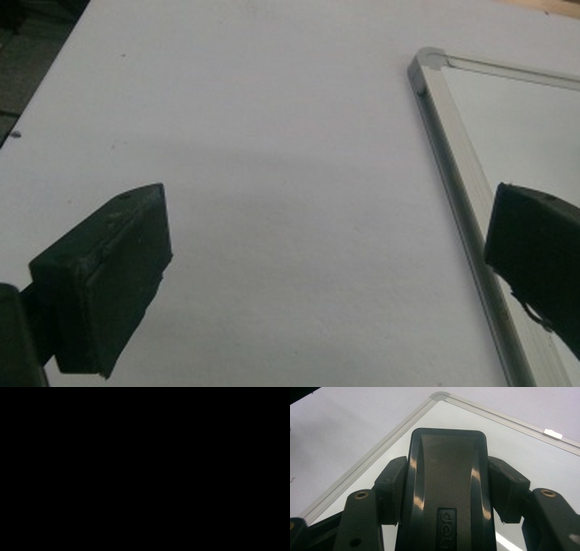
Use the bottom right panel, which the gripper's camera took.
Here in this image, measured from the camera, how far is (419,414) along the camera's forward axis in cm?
21.5

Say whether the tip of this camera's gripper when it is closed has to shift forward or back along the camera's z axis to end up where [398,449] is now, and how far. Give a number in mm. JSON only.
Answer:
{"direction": "forward", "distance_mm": 79}

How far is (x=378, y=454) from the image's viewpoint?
0.629 feet

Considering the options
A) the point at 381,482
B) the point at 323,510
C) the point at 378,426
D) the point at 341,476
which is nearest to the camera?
the point at 381,482

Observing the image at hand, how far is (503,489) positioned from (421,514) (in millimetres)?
42

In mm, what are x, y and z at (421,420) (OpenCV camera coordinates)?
(-19, -69, 210)

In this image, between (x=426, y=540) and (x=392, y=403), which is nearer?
(x=426, y=540)

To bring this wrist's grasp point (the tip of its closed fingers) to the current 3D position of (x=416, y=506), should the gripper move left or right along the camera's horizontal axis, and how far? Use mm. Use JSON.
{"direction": "left", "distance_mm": 18}

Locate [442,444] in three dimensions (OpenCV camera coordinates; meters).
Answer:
(0.004, -0.014, 0.084)

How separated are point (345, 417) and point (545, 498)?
0.278 meters

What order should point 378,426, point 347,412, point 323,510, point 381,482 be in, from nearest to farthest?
point 381,482
point 323,510
point 378,426
point 347,412

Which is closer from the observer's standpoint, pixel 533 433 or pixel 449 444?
pixel 449 444

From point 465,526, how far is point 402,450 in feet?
0.466

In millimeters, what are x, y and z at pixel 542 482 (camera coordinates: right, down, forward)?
(115, 14, 158)

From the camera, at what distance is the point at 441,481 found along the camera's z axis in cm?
7.8

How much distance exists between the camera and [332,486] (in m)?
0.177

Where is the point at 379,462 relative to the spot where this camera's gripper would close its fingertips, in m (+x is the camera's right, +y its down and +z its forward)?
(-0.078, -0.015, 0.073)

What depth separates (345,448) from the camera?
0.206m

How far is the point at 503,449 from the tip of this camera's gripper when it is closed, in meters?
0.105

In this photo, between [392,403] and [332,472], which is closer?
[332,472]

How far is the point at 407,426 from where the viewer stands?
204 mm

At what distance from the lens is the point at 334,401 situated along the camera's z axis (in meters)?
0.263

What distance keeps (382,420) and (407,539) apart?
0.673ft

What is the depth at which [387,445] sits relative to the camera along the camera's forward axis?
0.635 feet

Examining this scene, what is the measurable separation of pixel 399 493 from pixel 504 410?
21.6 cm

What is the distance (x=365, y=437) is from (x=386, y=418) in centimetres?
4.4

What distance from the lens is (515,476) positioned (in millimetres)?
69
